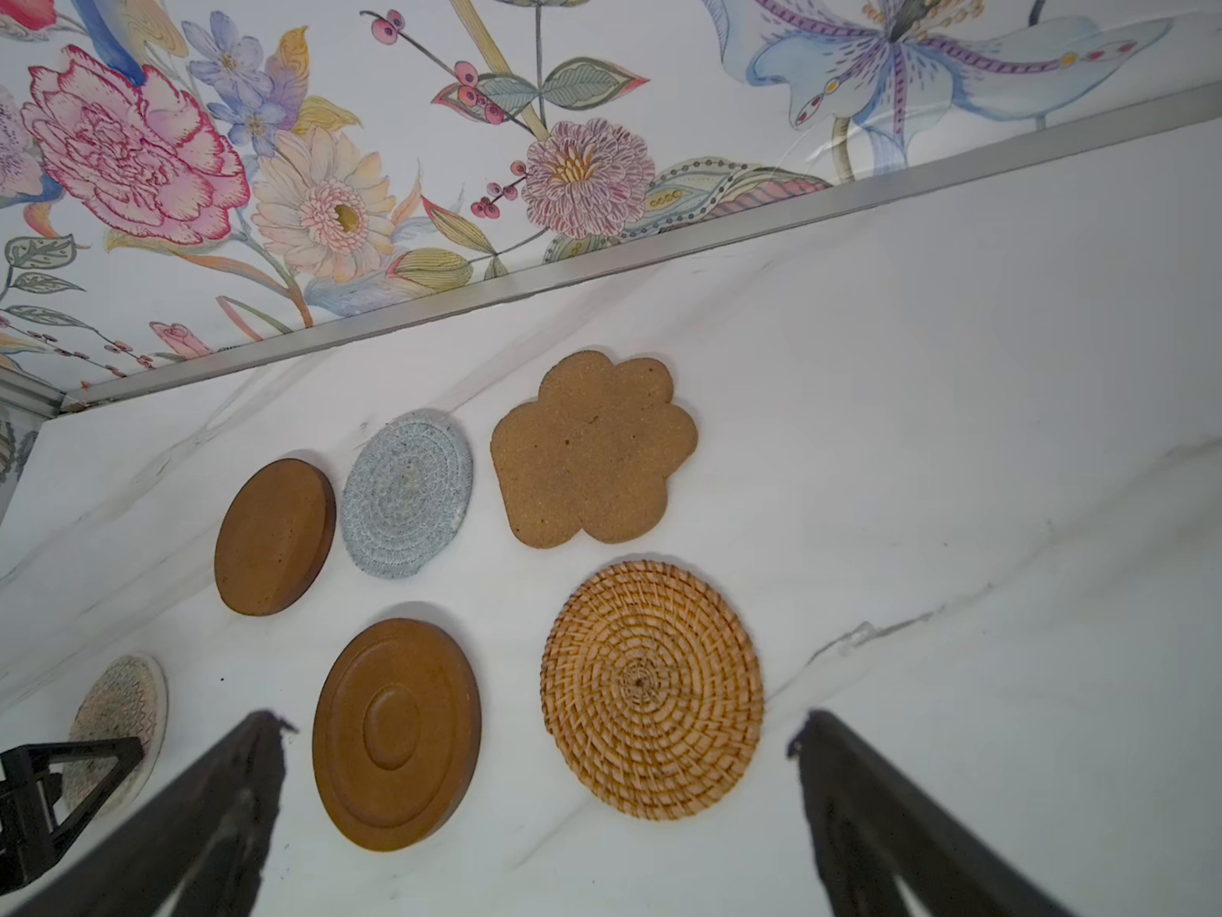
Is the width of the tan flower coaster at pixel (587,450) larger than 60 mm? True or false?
True.
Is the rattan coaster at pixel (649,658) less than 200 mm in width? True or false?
True.
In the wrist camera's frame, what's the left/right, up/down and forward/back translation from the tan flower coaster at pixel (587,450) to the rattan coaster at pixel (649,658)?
Right: 25 mm; down: 94 mm; back: 53 mm.
